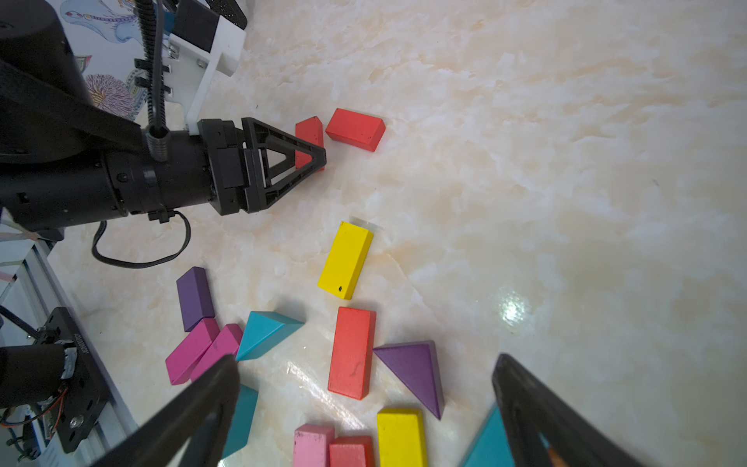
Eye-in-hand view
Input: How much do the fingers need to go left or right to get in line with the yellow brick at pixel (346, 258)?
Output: Left by 1.8 cm.
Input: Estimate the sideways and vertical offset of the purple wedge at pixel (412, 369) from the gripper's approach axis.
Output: Right by 3.0 cm and down by 7.0 cm.
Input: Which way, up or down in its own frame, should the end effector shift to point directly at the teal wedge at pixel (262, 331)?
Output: Down.
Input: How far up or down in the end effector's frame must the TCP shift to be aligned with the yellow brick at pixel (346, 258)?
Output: Down by 4.1 cm.
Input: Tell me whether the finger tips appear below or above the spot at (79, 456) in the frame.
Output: Above.
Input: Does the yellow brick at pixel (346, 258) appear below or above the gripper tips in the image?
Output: Above.
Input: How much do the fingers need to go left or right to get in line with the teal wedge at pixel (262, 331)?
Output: Left by 9.1 cm.
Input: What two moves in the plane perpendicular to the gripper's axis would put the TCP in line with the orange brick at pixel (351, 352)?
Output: Left by 1.2 cm and down by 8.8 cm.
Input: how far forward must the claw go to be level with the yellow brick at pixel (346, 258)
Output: 13.2 cm.
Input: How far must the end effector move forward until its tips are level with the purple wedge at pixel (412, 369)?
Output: 5.3 cm.
